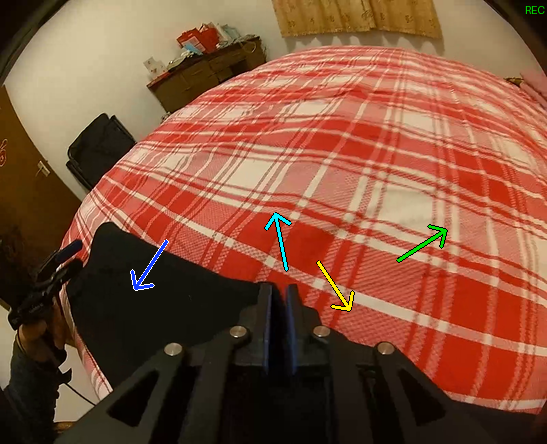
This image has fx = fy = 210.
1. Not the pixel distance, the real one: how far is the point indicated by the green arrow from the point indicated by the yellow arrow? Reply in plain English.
Close to 90 mm.
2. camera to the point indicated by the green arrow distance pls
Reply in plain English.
Depth: 112 mm.
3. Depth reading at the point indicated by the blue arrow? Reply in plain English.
The point indicated by the blue arrow sits about 147 mm away.
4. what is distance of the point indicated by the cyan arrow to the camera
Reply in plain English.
Maybe 163 mm.
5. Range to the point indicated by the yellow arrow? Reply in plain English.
Depth: 109 mm.
